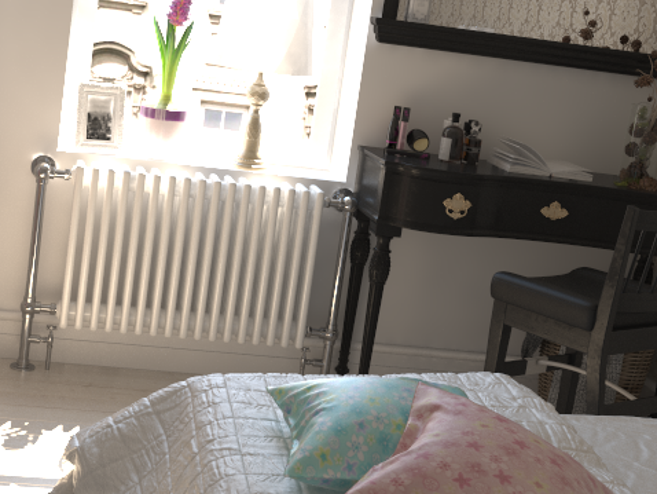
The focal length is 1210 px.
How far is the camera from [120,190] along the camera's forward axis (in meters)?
3.75

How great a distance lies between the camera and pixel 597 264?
4279 mm

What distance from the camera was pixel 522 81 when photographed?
408 centimetres

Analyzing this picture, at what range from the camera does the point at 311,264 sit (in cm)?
389

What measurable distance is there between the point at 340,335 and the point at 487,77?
3.25 feet

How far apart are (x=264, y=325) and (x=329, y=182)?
0.52 m

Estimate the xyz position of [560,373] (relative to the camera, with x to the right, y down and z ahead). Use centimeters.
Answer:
(74, 40, 395)

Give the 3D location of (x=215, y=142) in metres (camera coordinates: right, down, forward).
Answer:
(-0.39, -0.36, 4.15)

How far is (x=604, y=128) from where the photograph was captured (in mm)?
4175

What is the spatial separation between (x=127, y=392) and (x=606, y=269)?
1.72m

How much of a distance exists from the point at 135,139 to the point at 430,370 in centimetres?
129

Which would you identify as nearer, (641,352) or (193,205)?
(193,205)

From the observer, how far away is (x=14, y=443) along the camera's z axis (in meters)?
3.21

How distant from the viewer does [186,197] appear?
3758mm

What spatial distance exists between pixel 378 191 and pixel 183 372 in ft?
3.01

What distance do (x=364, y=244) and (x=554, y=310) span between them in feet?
2.89

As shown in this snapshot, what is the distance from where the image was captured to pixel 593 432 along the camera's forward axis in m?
2.49

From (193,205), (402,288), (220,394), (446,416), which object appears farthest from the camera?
(402,288)

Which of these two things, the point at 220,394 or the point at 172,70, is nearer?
the point at 220,394

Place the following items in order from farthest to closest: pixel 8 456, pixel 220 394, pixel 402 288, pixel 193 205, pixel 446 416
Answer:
1. pixel 402 288
2. pixel 193 205
3. pixel 8 456
4. pixel 220 394
5. pixel 446 416

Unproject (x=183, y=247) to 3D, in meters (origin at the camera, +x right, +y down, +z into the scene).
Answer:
(-0.48, 0.00, 3.96)

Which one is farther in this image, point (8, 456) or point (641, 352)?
point (641, 352)

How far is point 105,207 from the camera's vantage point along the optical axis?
12.2ft
